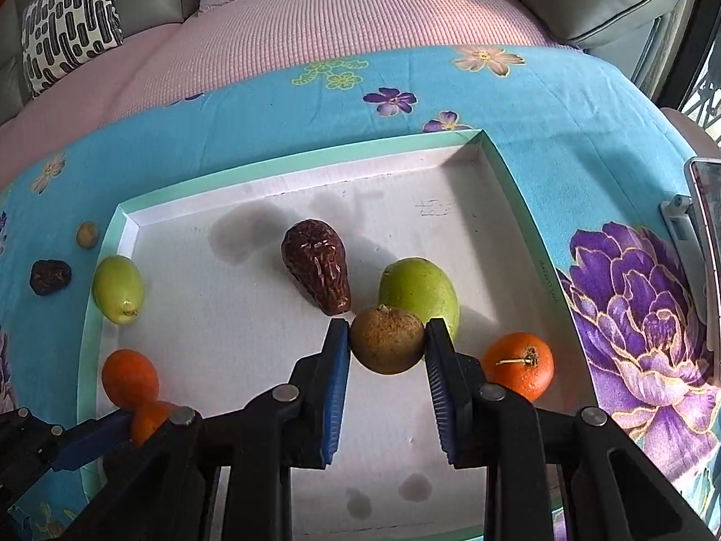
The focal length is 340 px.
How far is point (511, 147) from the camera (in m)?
0.246
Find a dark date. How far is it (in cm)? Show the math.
Pixel: (312, 248)
Edge pixels: (294, 225), (350, 308)
Size in pixels = sqrt((350 - 294)^2 + (308 - 225)^2) = 100 px
True size: about 5.4 cm
Distance = focal length * true size / size in pixels = 340 * 5.4 / 100 = 18.4 cm
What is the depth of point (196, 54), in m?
0.402
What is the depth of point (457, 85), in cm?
29.6
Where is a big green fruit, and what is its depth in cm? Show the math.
Pixel: (417, 286)
Edge pixels: (383, 272), (459, 308)
Size in pixels = sqrt((459 - 383)^2 + (308 - 272)^2) = 84 px
True size: about 4.0 cm
Distance = focal length * true size / size in pixels = 340 * 4.0 / 84 = 16.2 cm
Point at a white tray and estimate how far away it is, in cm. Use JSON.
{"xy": [225, 324], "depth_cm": 18.6}
